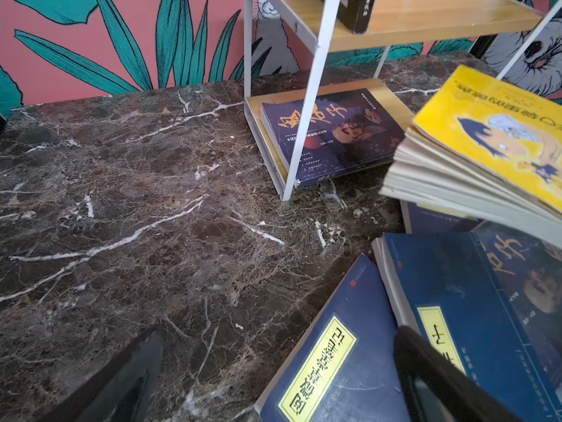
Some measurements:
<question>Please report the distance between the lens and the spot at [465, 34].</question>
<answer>23.7 centimetres</answer>
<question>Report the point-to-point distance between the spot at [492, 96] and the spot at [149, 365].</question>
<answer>32.5 centimetres</answer>
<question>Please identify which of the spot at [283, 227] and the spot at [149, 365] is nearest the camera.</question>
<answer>the spot at [149, 365]</answer>
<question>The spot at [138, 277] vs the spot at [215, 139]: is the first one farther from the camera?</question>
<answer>no</answer>
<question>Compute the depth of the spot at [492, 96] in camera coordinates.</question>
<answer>22.7 centimetres</answer>
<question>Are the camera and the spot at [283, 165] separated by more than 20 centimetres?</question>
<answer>yes</answer>
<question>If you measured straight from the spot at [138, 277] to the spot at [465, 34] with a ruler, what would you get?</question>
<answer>42.9 centimetres</answer>
